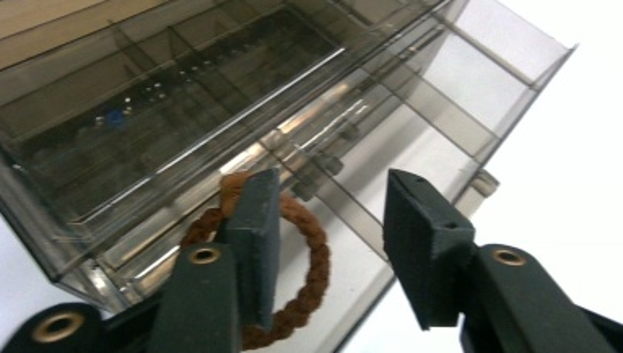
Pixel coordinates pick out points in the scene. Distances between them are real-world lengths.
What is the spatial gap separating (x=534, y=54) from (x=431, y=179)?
3.78 inches

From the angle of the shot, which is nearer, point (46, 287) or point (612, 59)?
point (46, 287)

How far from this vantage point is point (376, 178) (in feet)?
0.79

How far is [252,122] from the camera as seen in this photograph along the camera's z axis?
0.11 m

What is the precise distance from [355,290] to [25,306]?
0.552ft

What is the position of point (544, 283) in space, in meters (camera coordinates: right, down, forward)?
(0.041, 0.019, 0.063)

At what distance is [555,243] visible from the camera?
0.24 metres

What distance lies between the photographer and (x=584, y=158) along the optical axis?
0.29 meters

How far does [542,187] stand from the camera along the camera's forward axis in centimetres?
26.5

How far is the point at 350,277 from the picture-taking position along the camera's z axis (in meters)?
0.20

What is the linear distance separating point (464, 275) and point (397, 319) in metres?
0.14

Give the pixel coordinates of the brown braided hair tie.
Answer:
(283, 262)

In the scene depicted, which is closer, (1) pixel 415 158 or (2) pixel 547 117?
(1) pixel 415 158

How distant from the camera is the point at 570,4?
396mm

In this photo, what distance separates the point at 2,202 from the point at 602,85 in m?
0.44

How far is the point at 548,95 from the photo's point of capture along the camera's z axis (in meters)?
0.32

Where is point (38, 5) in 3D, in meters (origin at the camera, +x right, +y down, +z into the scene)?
(-0.201, -0.125, 0.252)

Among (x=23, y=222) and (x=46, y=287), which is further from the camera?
(x=46, y=287)
